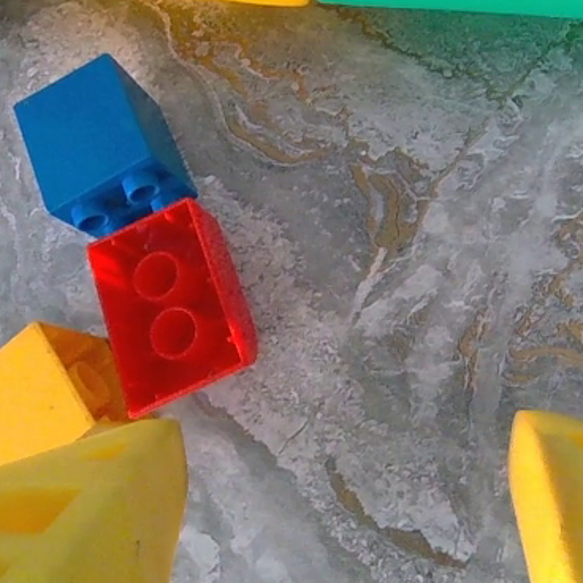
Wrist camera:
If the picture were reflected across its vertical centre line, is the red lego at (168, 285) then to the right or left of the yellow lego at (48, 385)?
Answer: left
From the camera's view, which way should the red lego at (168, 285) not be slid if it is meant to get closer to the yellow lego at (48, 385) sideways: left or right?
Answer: right
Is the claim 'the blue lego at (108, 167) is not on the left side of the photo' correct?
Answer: no
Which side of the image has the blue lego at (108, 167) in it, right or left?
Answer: left
